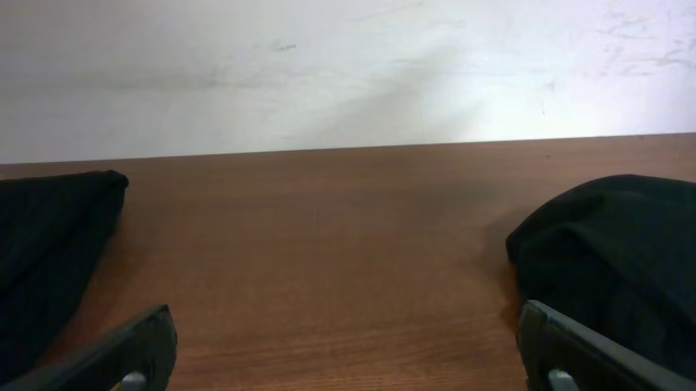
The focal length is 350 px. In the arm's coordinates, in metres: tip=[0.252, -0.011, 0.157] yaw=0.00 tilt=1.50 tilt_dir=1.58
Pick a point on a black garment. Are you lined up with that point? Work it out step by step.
Black garment: at (603, 248)
Spot straight below the gripper: below the picture
Error right in the picture ≈ 0.192 m
Error up in the picture ≈ 0.145 m
Picture right, in the arm's axes = (cos(yaw), sin(yaw)) = (cos(0.00), sin(0.00)) = (1.000, 0.000)
Picture up, in the arm's axes = (-sin(yaw), cos(yaw)) = (0.000, 1.000)
Move = error right * picture right + error up * picture up = 0.192 * (1.000, 0.000) + 0.145 * (0.000, 1.000) = (0.192, 0.145) m
Target = tip + move = (0.252, -0.011) + (0.192, 0.145) = (0.444, 0.134) m
Distance to move = sqrt(0.192^2 + 0.145^2) = 0.241 m
Lined up (within 0.02 m)? 0.241 >= 0.02, so no
